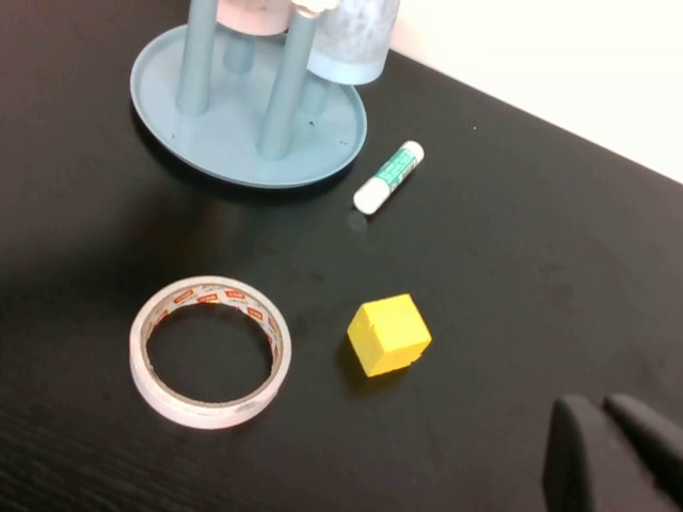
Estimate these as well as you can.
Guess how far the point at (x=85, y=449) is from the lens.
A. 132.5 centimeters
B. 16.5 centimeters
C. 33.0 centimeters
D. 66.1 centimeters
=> C. 33.0 centimeters
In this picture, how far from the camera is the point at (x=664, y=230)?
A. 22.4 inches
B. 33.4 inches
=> A. 22.4 inches
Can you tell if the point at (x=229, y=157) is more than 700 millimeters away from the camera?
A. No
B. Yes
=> A. No
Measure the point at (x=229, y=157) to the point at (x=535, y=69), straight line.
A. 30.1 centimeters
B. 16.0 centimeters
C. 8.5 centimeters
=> A. 30.1 centimeters
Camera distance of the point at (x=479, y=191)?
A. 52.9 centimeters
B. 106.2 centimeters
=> A. 52.9 centimeters
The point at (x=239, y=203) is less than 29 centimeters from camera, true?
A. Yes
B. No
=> B. No
